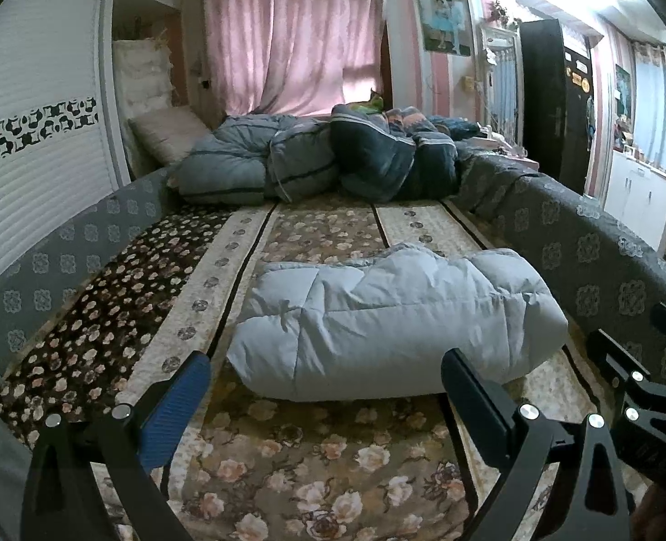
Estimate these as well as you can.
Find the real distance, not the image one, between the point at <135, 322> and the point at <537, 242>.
I get 1101 millimeters.
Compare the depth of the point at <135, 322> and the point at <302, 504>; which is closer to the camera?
The closer one is the point at <302, 504>.
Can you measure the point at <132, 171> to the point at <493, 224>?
About 1978 millimeters apart.
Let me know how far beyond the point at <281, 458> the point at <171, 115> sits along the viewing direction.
My estimate is 1211 millimeters.
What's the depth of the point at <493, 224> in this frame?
Close to 848 millimeters.
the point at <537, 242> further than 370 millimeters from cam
yes
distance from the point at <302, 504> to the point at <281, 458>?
My estimate is 78 millimeters.
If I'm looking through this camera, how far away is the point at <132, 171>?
About 1402 millimeters from the camera.
